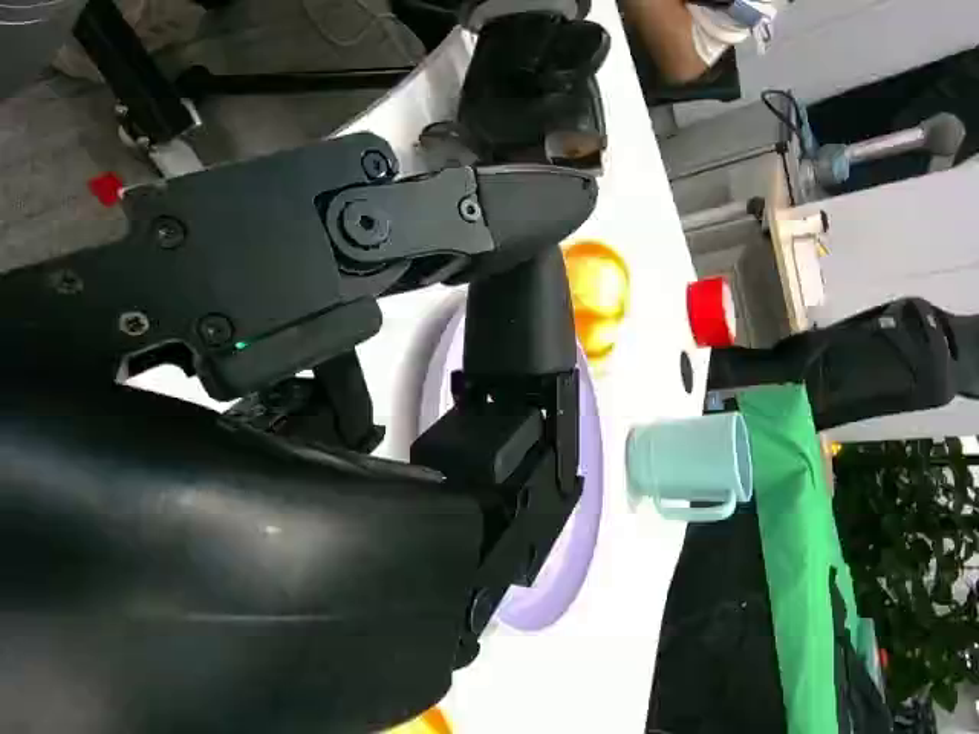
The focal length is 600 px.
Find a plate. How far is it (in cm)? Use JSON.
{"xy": [543, 598], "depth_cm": 34.1}
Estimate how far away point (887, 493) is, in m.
3.498
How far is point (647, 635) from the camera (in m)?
0.522
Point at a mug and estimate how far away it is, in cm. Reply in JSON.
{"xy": [689, 467], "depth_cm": 50.8}
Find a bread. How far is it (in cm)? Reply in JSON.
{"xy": [595, 298], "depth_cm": 43.3}
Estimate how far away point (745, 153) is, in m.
1.821
